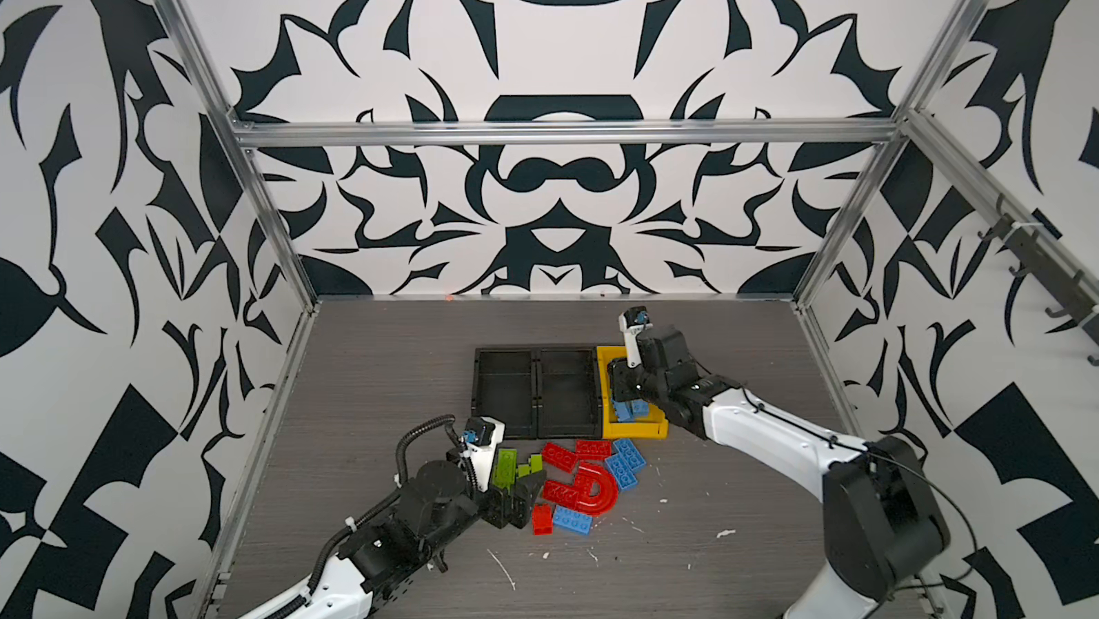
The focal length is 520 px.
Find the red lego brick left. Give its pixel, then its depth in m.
(553, 455), 0.957 m
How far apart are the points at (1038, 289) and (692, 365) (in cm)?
44.2
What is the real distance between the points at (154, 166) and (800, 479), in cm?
97.0
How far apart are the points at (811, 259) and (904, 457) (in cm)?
84.5
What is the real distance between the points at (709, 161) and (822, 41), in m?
0.253
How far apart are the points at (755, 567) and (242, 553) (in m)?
0.849
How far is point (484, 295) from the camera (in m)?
1.285
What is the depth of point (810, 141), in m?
0.976
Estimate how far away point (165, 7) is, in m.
0.784
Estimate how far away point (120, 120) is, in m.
0.709
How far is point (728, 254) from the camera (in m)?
1.206
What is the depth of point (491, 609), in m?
0.815
